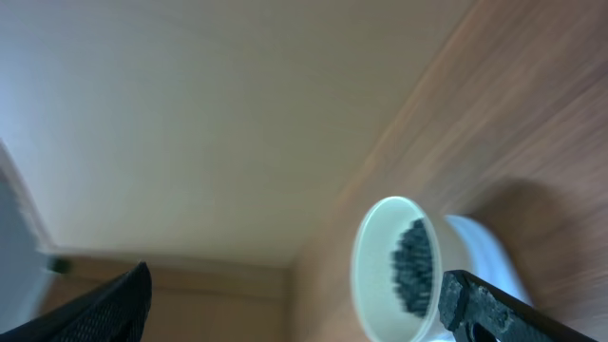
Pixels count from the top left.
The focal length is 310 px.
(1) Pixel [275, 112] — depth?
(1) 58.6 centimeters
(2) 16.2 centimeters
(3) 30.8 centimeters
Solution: 1
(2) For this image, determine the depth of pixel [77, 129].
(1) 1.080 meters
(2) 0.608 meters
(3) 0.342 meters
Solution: 2
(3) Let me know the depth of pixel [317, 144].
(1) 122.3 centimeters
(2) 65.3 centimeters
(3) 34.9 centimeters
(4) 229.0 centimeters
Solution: 2
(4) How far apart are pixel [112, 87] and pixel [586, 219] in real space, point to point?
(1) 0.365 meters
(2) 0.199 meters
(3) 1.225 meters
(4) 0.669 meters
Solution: 4
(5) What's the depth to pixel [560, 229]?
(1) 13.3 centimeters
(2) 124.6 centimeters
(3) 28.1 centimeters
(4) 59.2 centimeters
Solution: 3
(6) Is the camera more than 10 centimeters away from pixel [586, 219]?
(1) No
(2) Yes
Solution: 2
